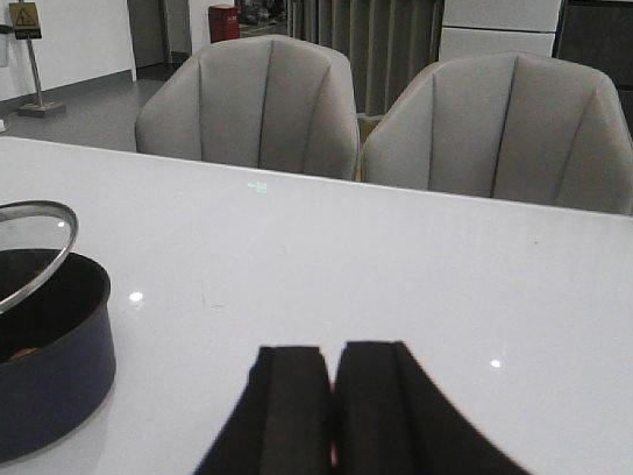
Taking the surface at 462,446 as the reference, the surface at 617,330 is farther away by 47.0 cm.
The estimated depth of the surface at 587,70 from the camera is 103.6 cm.
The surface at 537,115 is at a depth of 105.2 cm.
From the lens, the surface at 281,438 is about 8.6 cm away.
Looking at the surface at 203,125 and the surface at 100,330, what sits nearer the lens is the surface at 100,330.
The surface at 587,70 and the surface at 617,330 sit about 65.3 cm from each other.
